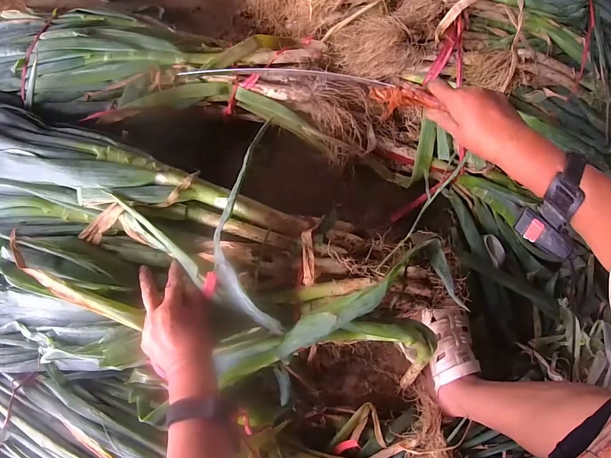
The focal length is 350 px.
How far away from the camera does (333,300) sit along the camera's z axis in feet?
1.36

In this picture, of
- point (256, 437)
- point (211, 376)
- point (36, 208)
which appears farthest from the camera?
point (256, 437)

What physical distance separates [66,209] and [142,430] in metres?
0.33

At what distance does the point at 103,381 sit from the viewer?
434 millimetres

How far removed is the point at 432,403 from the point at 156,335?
1.555 feet

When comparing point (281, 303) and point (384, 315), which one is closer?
point (281, 303)

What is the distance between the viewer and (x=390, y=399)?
0.56m

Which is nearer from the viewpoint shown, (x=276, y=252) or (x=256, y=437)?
(x=276, y=252)

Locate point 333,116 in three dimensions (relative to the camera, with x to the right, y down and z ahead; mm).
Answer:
(47, -173, 525)

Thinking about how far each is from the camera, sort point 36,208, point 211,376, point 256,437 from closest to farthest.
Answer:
point 211,376 → point 36,208 → point 256,437

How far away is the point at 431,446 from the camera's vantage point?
1.598 ft

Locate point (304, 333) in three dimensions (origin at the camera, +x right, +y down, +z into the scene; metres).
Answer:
(0.001, 0.121, 0.396)

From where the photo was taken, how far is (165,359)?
0.35 m

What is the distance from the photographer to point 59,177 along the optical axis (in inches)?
14.14

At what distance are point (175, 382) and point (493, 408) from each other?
0.43 m

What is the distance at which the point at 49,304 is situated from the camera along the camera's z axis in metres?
0.37

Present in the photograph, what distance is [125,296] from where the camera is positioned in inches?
15.57

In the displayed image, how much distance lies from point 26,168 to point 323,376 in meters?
0.55

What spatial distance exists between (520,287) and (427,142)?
14.18 inches

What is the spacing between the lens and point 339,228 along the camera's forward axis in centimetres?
48.5

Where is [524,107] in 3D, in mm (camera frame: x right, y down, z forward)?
(437, -228, 560)

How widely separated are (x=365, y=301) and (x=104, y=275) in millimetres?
310
